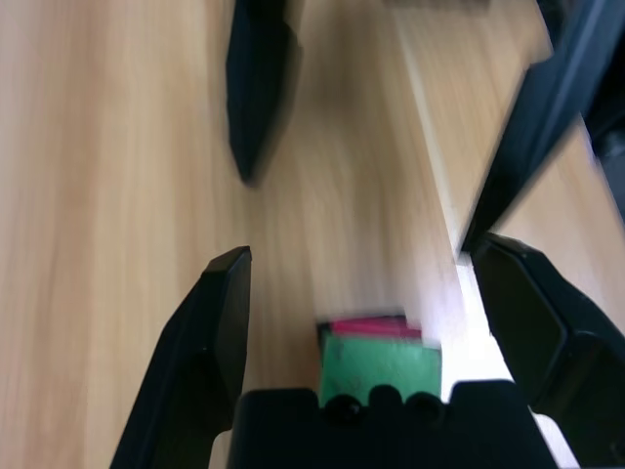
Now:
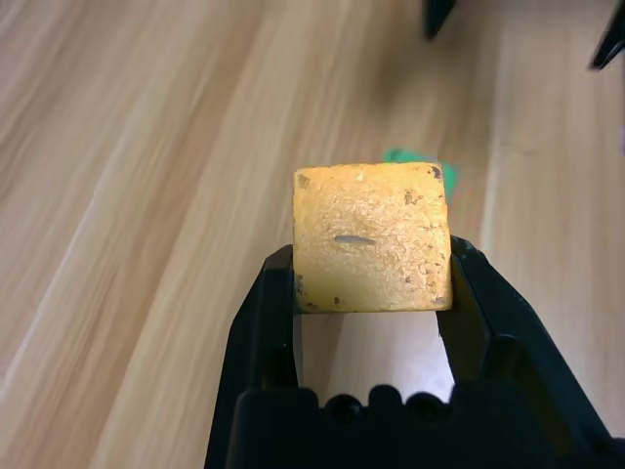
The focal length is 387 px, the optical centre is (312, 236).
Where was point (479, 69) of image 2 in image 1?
[397, 99]
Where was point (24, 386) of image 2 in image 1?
out of view
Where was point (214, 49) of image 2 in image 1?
[53, 161]
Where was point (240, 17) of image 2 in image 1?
[75, 106]
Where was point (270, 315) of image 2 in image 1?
on the gripper
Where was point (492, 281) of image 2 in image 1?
on the gripper
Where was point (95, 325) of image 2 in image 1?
out of view
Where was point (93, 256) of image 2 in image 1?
out of view
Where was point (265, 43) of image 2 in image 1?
[118, 134]
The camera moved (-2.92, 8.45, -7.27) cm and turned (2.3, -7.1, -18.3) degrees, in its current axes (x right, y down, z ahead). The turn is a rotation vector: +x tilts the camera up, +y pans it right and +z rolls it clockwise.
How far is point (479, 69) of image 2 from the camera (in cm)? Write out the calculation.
In image 1: (397, 99)
Lens distortion: small
With the camera's turn undone = (397, 99) rotated by (-2.3, 7.1, 18.3) degrees = (485, 153)
Shift in y = 153 - 69 = 84 px
Pixels from centre = 153 - 236 = -83 px
Depth = (focal length * move down - pixels from centre * move ahead) / shift = (387 * 8.45 - (-83) * (-7.27)) / 84 = (3270.15 - 603.41) / 84 = 2666.74 / 84 = 31.7 cm
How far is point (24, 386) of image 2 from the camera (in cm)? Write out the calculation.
In image 1: out of view, so can't triangulate
Depth ~ 26.5 cm
